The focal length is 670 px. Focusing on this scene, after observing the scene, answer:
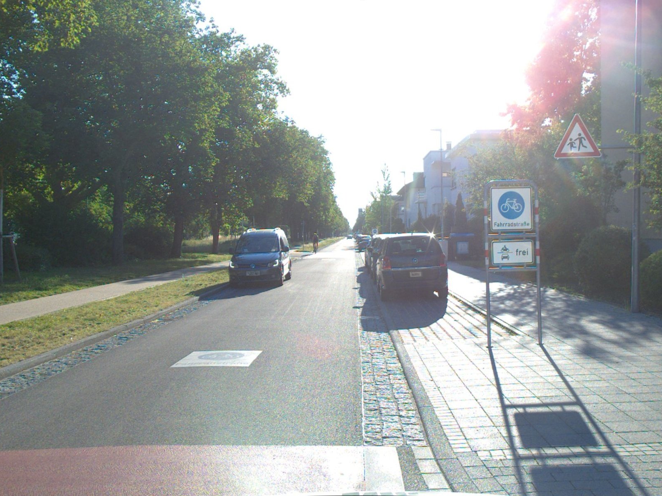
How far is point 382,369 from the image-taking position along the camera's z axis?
8258mm

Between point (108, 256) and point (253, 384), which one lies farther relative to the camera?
point (108, 256)

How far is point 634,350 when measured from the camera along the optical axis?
27.4 ft

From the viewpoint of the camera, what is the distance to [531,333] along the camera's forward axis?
1000cm

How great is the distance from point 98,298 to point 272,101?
2920 centimetres

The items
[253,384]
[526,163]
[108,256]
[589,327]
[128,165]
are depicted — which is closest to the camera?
[253,384]

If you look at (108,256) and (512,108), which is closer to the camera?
(108,256)

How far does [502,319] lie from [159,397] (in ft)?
23.5

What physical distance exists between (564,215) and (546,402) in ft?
44.7

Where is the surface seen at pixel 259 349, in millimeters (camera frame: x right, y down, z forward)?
(-1038, 1401, 9780)

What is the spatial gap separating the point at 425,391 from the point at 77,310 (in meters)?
9.99

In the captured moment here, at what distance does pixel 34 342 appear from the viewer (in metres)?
10.6

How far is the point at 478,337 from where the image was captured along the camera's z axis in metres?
10.3

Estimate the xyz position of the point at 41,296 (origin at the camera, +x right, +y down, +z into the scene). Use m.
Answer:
(-7.29, 1.15, 17.16)

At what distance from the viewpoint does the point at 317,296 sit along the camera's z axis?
59.6ft

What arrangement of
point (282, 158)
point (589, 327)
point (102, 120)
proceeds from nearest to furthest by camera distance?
point (589, 327)
point (102, 120)
point (282, 158)

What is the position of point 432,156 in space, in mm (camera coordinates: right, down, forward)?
(10510, -9020, 68270)

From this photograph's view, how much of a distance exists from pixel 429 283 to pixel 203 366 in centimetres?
891

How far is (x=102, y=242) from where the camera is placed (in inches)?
1180

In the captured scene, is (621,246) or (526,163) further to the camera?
(526,163)

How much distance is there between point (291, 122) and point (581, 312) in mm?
37472

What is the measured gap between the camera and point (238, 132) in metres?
36.8

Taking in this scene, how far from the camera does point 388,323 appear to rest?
12784 mm
